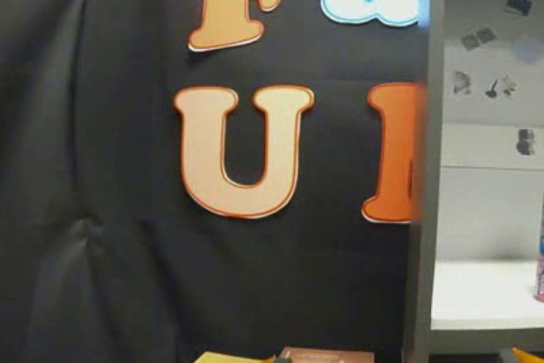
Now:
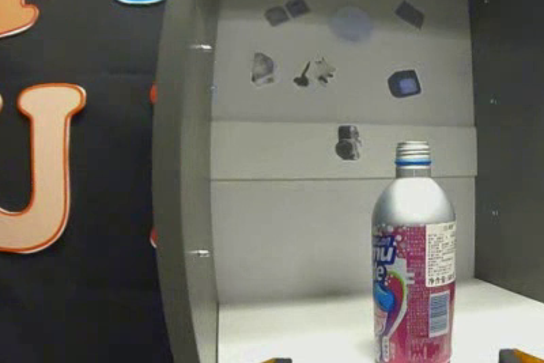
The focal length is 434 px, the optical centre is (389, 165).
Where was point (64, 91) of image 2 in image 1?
[295, 92]
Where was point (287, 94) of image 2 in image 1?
[480, 103]
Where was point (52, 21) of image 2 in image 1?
[273, 34]
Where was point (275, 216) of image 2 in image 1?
[470, 195]
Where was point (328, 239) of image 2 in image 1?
[510, 216]
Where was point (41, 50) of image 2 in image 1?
[267, 60]
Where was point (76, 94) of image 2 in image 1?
[306, 95]
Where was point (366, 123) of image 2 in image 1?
[540, 127]
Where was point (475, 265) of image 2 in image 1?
out of view
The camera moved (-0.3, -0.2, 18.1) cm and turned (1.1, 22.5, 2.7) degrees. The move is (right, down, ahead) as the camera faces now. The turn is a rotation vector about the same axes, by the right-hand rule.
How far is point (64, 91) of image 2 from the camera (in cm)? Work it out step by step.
Same point in image 1: (295, 92)
Lens distortion: too large to triangulate
Depth by eye ~ 55.3 cm
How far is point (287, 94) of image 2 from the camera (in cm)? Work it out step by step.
Same point in image 1: (480, 103)
Lens distortion: too large to triangulate
Depth by eye ~ 52.7 cm
